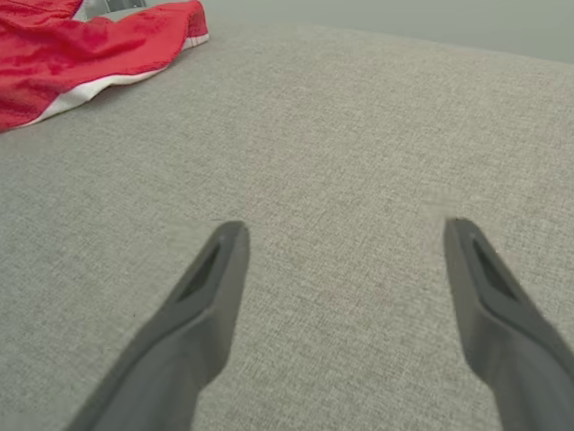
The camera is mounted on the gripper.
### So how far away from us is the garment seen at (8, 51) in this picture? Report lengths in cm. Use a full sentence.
Measured from the camera, the garment seen at (8, 51) is 41.1 cm away.

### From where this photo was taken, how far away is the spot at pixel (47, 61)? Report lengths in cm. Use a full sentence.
The camera is separated from the spot at pixel (47, 61) by 42.0 cm.

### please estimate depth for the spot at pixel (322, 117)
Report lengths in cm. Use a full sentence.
From the viewpoint of this photo, the spot at pixel (322, 117) is 31.4 cm away.

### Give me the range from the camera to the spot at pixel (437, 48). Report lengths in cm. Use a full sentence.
In camera coordinates, the spot at pixel (437, 48) has a depth of 39.1 cm.

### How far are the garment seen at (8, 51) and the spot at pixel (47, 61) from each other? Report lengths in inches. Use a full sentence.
distance from the garment seen at (8, 51) to the spot at pixel (47, 61) is roughly 1.2 in

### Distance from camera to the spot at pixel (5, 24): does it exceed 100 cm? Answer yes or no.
no

